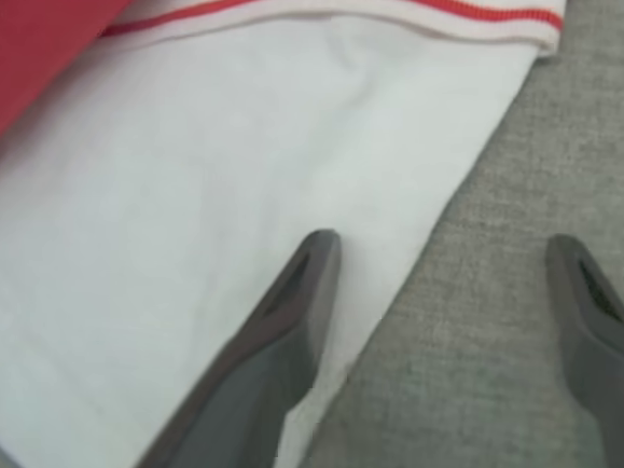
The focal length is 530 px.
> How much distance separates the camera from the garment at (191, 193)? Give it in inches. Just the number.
4.7
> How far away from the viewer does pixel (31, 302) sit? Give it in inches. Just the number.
5.0
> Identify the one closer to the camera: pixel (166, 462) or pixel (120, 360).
pixel (166, 462)
